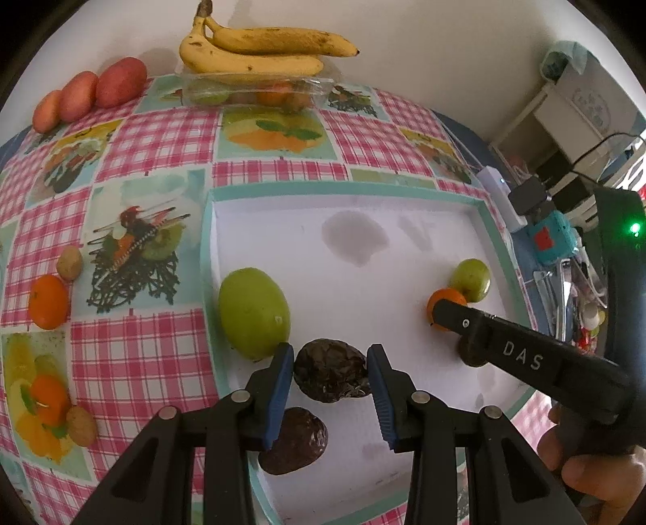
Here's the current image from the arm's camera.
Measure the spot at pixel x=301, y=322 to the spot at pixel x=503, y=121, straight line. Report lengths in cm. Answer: Approximately 70.8 centimetres
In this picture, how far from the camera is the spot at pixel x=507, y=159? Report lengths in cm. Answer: Approximately 44.7 centimetres
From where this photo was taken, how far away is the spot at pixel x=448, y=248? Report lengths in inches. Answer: Approximately 9.2 inches
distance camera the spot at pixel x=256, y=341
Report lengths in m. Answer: Approximately 0.122 metres
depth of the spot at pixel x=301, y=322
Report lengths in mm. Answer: Approximately 162 millimetres
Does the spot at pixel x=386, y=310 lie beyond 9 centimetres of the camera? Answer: Yes
